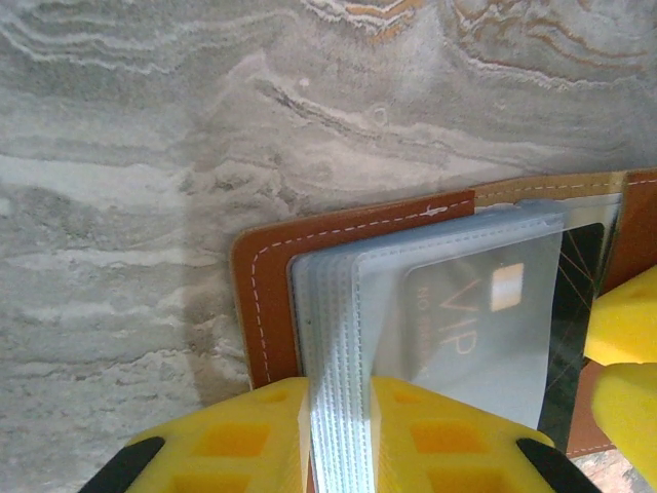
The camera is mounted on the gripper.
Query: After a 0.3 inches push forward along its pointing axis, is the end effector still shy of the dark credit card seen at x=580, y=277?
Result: yes
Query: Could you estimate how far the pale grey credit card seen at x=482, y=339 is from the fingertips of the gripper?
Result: 37 millimeters
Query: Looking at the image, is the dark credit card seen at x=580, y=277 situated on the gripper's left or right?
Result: right
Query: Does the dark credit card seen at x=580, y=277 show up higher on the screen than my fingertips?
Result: yes
